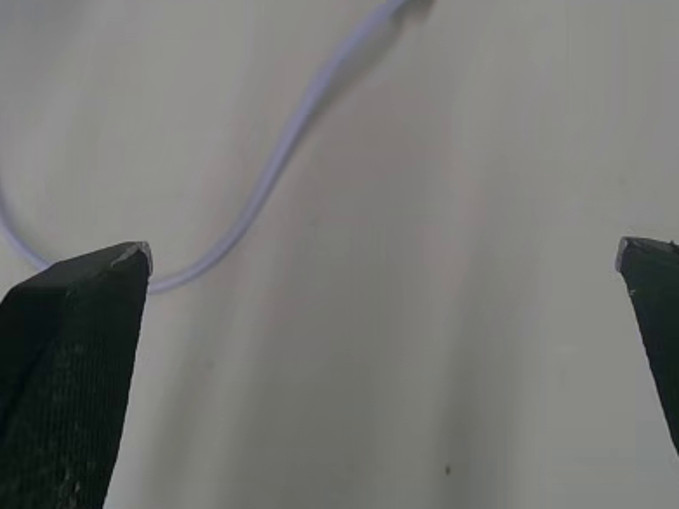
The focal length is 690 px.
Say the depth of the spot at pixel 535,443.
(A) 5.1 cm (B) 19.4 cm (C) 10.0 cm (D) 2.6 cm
(B) 19.4 cm

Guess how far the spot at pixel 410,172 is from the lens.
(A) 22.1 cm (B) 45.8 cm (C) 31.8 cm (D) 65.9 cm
(A) 22.1 cm

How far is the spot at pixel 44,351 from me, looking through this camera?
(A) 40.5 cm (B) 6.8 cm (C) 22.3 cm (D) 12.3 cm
(B) 6.8 cm

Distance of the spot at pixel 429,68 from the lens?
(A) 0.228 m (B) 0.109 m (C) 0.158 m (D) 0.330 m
(A) 0.228 m

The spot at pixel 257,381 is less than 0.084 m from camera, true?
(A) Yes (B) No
(B) No

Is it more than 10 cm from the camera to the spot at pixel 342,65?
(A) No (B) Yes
(B) Yes

